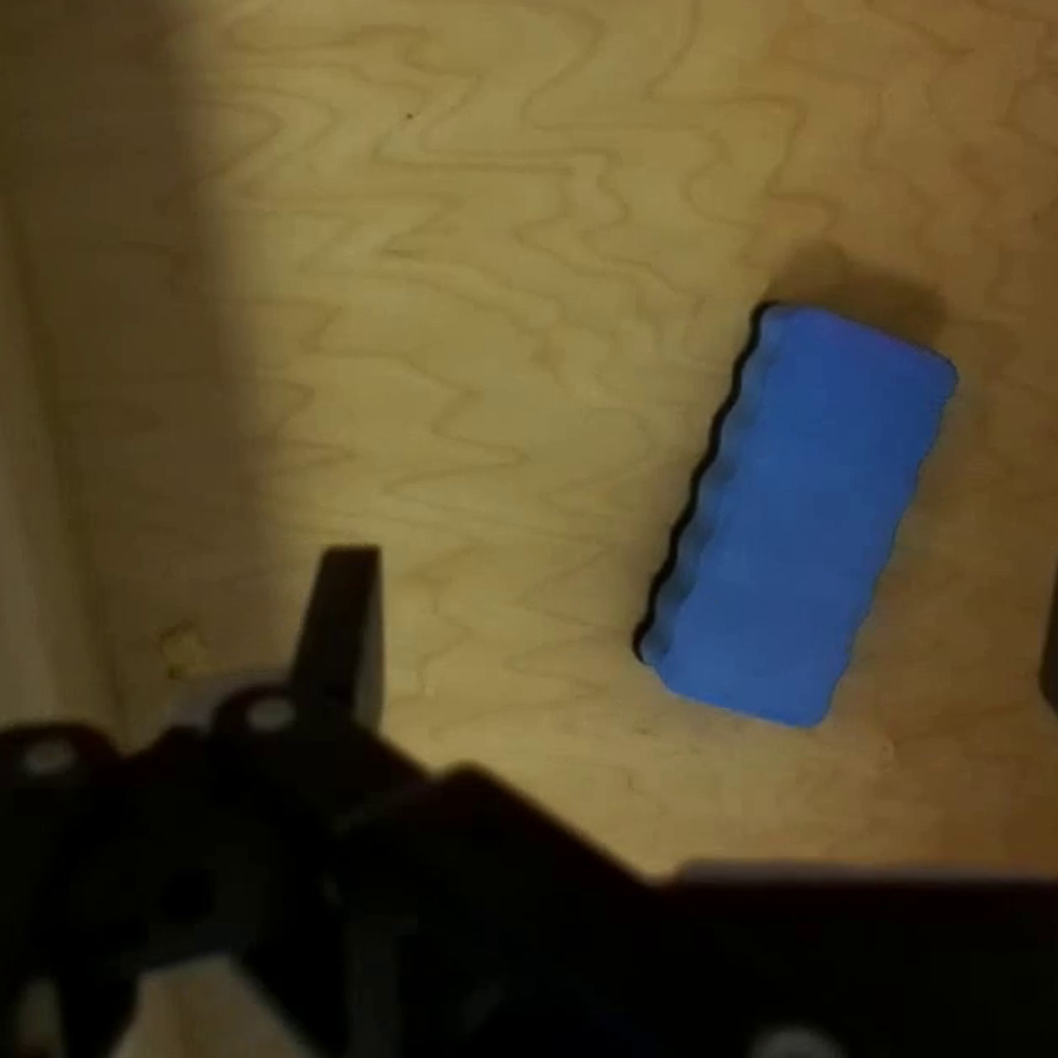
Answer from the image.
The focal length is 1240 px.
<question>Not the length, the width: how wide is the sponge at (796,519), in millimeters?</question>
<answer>56 millimeters</answer>
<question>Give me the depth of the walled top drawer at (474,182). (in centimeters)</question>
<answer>31.1 centimeters</answer>
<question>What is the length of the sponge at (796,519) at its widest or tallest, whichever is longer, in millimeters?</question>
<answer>107 millimeters</answer>
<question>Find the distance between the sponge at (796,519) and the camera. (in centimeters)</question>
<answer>32.3 centimeters</answer>
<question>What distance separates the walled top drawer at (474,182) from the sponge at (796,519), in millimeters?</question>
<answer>120 millimeters</answer>
